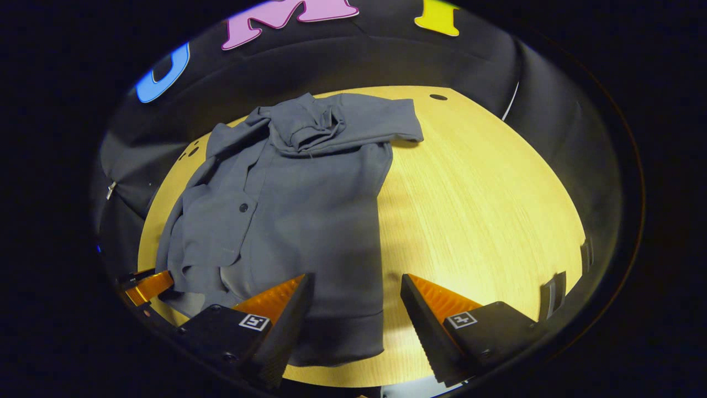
Operator: Please tell me whether the bunched sleeve at [315, 130] or the tabletop at [480, 210] is farther from the camera.
Robot: the bunched sleeve
Operator: Report the depth value at the shirt at [299, 210].
Robot: 0.211m
Operator: What depth does the camera see pixel [214, 125] at?
Robot: 0.470m
Operator: Less than 0.3m from the camera: is that where pixel [309, 85] is?
Robot: no
Operator: Which one is closer to the lens, pixel [258, 314] or pixel [428, 80], in this image?
Robot: pixel [258, 314]
Operator: distance camera pixel [372, 195]
Robot: 0.212m
